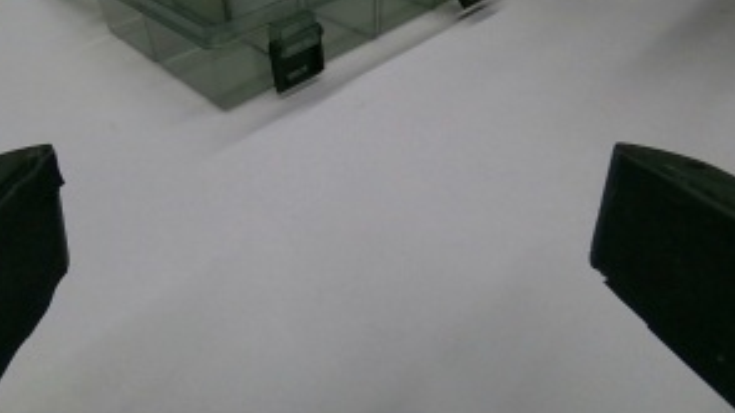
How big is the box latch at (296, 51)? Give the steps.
True span: about 3.0 cm
Endpoints: (296, 16), (296, 83)
Apparent span = 83 - 16 = 67 px
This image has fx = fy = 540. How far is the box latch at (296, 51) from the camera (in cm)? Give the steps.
Distance = focal length * true span / apparent span = 540 * 3.0 / 67 = 24.2 cm
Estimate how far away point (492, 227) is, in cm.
18.0
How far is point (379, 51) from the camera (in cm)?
27.8
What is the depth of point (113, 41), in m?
0.311
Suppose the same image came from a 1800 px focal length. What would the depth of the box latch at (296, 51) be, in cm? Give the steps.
Distance = focal length * true span / apparent span = 1800 * 3.0 / 67 = 80.6 cm
